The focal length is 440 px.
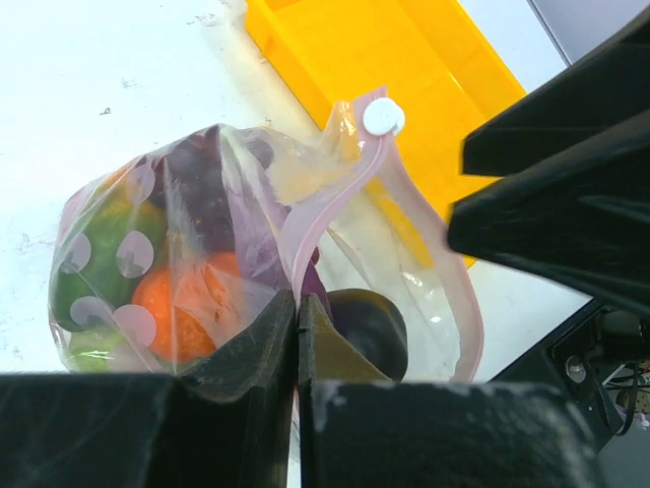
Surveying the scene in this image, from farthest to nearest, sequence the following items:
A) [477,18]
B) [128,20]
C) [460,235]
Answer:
[477,18] → [128,20] → [460,235]

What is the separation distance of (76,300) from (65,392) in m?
0.240

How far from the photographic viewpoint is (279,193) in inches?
7.72

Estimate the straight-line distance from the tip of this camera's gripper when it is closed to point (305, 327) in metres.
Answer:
0.039

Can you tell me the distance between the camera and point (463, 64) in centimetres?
56.9

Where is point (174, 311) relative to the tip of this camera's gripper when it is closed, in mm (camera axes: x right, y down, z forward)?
(-64, 14, 60)

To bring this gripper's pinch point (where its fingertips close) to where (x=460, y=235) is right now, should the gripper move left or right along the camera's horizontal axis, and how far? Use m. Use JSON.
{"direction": "right", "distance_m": 0.047}

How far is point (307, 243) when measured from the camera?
0.513ft

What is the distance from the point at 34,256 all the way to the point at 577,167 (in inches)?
15.59

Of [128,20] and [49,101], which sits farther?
[128,20]

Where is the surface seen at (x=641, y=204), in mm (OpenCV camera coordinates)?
(74, -9, 103)

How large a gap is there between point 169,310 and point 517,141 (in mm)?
170

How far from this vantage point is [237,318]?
0.644 feet

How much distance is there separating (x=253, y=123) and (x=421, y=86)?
0.234 metres

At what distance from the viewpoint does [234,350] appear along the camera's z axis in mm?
91

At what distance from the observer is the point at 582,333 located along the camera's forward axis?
0.536 metres

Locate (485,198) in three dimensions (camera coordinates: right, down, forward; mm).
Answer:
(43, -12, 117)

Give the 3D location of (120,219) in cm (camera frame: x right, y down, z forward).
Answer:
(-11.1, -1.4, 23.6)

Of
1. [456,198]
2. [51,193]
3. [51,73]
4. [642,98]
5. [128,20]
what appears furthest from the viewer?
[456,198]

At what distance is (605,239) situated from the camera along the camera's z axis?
110mm

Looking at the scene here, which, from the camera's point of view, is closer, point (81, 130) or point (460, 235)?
point (460, 235)

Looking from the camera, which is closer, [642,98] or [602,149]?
[602,149]

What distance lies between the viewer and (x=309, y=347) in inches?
3.73

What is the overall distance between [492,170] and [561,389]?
440 millimetres

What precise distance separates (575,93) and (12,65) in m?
0.457

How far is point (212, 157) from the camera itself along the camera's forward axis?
0.711 ft

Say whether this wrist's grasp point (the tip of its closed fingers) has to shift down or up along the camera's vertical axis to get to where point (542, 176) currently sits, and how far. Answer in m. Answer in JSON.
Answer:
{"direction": "up", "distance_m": 0.035}
